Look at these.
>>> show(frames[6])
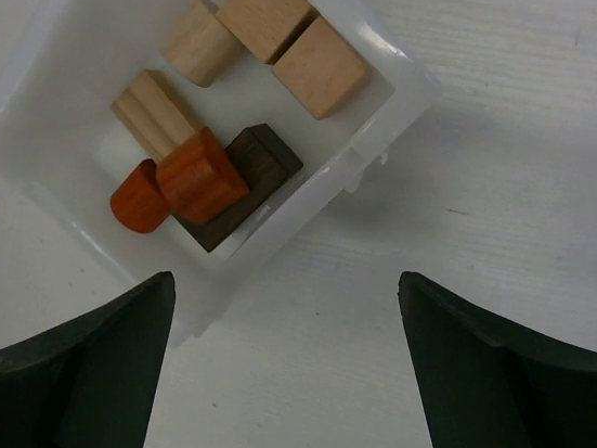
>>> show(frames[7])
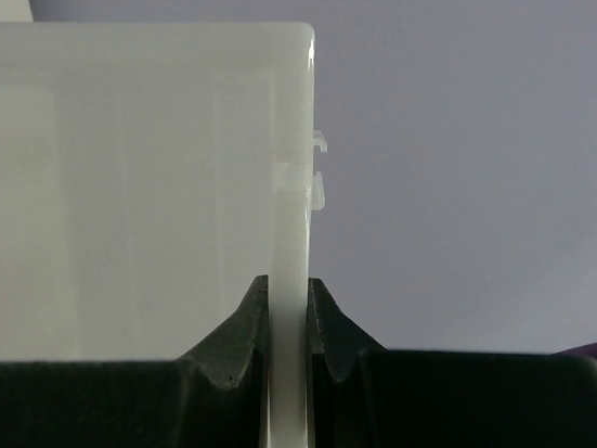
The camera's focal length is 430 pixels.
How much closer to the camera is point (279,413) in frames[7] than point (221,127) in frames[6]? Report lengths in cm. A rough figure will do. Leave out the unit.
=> 9
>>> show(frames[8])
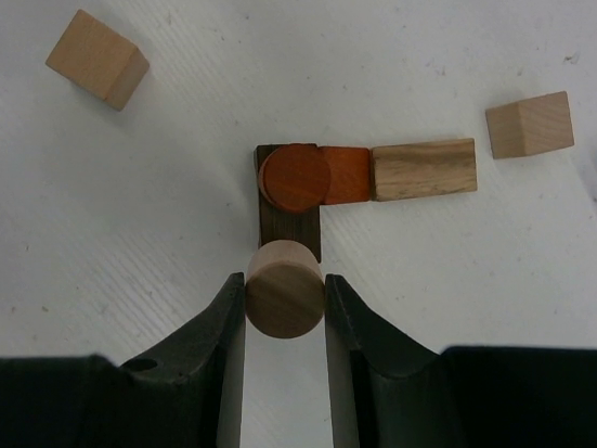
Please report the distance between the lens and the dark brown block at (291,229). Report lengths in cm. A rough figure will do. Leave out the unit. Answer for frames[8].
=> 21
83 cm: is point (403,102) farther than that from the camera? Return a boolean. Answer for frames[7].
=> False
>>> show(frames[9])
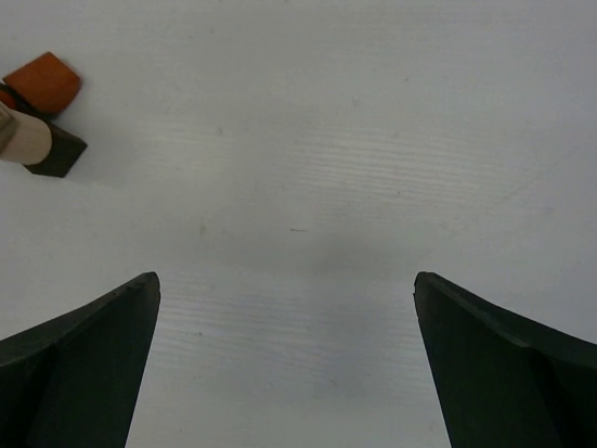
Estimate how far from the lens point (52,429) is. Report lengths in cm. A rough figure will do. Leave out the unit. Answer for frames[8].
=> 3
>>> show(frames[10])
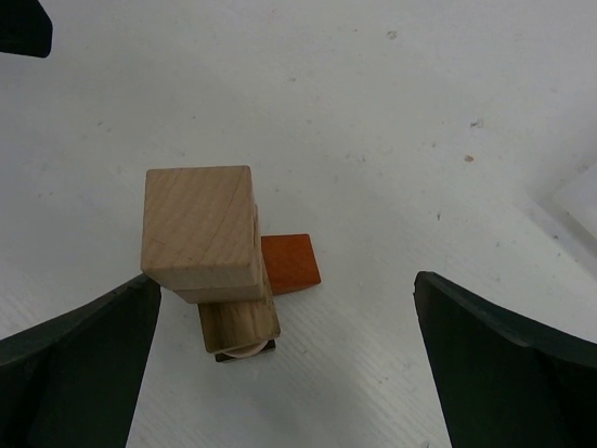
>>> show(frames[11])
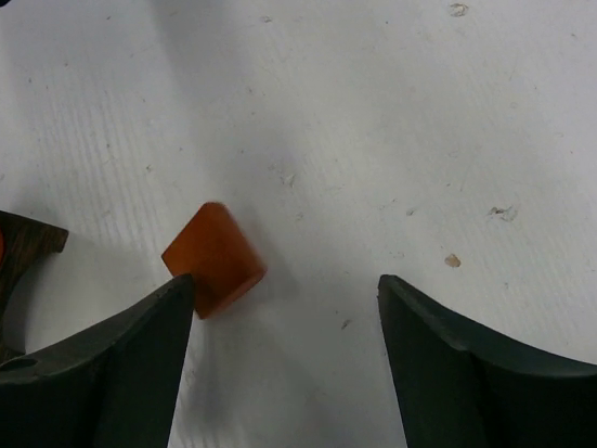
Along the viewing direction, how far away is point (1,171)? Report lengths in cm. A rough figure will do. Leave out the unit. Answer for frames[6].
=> 24
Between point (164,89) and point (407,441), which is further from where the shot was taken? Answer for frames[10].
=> point (164,89)
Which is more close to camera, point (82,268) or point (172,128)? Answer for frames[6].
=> point (172,128)
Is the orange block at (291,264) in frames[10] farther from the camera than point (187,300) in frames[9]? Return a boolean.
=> False
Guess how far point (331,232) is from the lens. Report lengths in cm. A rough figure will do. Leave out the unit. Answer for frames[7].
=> 46
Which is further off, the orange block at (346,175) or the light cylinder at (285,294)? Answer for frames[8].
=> orange block
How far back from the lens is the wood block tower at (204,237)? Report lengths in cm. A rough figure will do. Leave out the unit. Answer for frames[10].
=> 11
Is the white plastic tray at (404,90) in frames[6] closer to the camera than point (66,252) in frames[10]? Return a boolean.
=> True
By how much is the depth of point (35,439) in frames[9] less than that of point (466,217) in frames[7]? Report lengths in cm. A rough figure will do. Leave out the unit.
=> 38
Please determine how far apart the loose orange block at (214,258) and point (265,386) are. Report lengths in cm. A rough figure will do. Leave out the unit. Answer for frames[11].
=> 5
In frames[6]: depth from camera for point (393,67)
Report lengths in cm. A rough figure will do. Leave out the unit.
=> 18
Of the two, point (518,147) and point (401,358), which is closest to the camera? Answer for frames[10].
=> point (401,358)
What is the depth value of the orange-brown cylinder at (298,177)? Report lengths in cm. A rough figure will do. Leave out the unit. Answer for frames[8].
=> 18
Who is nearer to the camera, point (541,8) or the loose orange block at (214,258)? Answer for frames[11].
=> loose orange block at (214,258)
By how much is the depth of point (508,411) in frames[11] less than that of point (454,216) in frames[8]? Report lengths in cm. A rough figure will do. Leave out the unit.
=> 18
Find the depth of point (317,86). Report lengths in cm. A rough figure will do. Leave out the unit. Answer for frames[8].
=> 23
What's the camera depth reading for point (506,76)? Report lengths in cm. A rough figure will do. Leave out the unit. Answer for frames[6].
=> 18
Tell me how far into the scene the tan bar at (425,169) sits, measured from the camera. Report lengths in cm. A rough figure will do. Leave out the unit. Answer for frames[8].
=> 23
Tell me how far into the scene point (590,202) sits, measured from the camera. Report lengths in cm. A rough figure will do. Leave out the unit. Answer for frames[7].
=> 45
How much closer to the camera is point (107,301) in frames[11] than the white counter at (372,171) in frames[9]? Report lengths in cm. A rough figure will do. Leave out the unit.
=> 10
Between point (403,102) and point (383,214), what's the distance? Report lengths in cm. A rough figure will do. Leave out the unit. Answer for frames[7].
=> 12
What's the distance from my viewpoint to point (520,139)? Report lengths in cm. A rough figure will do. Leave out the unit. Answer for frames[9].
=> 25
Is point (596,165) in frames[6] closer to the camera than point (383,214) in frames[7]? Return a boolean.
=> True
